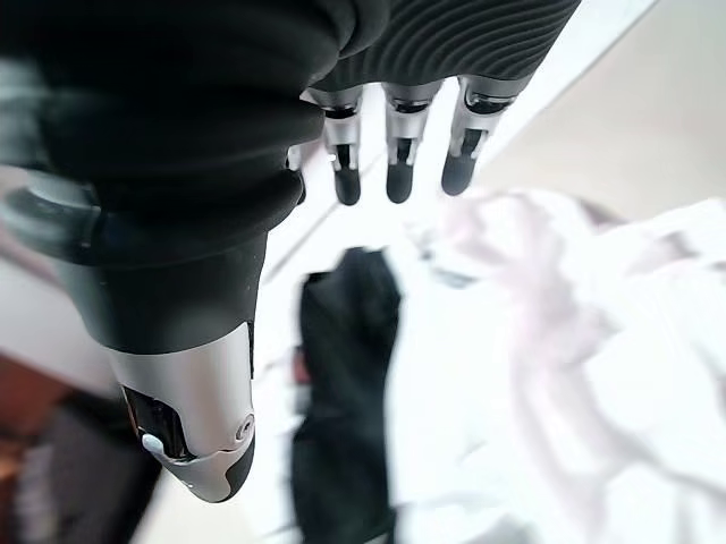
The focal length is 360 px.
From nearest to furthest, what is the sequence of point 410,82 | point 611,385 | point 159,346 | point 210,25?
point 210,25
point 159,346
point 410,82
point 611,385

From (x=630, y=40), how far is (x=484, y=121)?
32.5cm

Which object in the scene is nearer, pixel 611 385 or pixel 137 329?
pixel 137 329

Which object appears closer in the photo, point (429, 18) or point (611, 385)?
point (429, 18)

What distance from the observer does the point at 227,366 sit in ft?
0.248

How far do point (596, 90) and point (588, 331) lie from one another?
0.757 feet

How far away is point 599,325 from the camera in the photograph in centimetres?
25.5

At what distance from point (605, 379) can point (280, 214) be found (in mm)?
267

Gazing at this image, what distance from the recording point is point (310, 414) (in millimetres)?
358

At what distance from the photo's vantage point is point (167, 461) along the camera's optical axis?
8.2 cm

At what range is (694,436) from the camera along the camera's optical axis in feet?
0.693

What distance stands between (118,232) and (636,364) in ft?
0.979

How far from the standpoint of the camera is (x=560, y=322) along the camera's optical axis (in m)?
0.266

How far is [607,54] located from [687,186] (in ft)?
0.524

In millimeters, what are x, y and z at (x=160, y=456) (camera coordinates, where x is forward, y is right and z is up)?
(81, -42, -38)

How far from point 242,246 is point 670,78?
1.351 ft

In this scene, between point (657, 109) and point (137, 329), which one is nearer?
point (137, 329)

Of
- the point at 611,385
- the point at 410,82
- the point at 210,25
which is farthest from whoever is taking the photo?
the point at 611,385

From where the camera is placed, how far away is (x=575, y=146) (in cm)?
31.7

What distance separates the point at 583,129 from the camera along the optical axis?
319mm

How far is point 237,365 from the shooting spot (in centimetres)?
7.8

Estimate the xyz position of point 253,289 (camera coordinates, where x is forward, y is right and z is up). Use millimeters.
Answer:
(74, -19, 0)

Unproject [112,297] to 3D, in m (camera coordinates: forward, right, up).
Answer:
(0.060, -0.039, -0.001)
